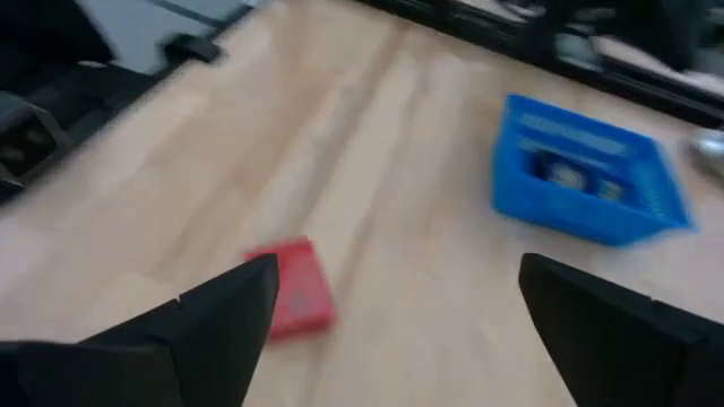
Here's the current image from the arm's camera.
Compute the left/right, up/down and forward/back components of the move to the red charger block near column 306, row 303, in the hand frame.
Answer:
1.8 inches to the left / 2.9 inches down / 3.4 inches forward.
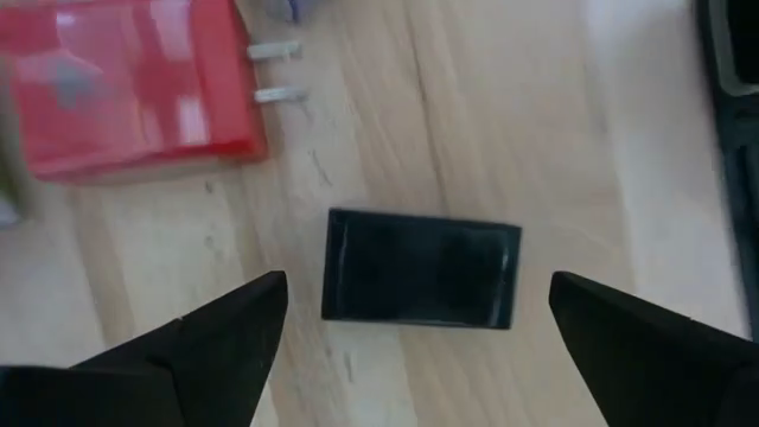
Compute the left/right, up/down and forward/back components of the move to the red charger near column 133, row 76, in the hand frame.
Answer:
3.0 inches to the left / 2.2 inches up / 0.5 inches forward.
